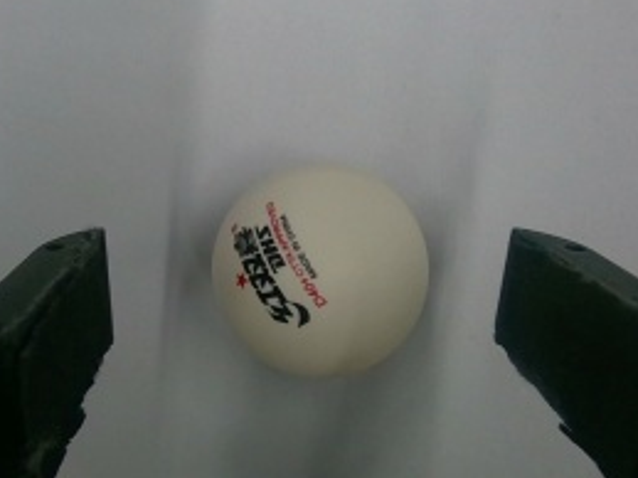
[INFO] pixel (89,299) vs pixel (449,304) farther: pixel (449,304)
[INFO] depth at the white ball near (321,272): 3.5in
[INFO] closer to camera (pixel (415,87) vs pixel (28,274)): pixel (28,274)
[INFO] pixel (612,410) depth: 3.0in
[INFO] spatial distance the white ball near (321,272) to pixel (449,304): 2.2in
